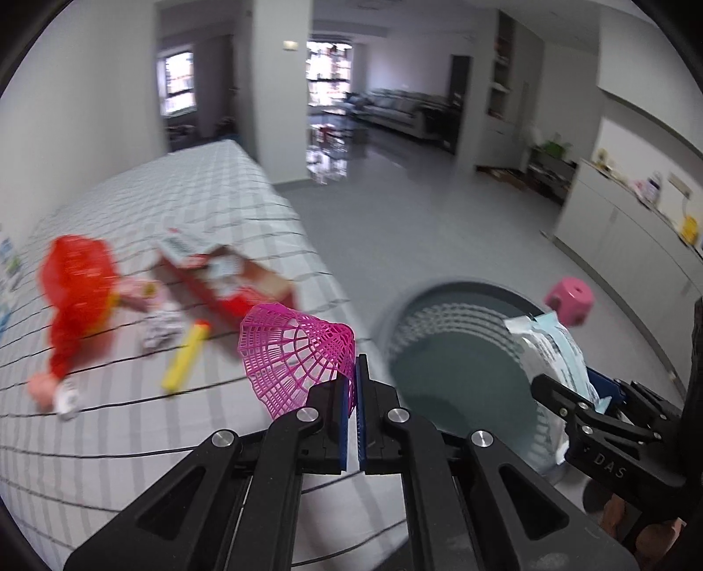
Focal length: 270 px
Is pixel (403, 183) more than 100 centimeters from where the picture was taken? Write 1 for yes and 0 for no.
1
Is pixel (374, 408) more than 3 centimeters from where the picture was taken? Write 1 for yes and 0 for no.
1
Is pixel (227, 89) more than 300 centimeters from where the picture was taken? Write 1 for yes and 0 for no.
1
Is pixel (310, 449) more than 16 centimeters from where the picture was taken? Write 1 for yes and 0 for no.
0
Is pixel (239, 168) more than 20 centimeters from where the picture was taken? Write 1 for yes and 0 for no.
1
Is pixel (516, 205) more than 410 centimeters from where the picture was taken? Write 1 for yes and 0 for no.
0
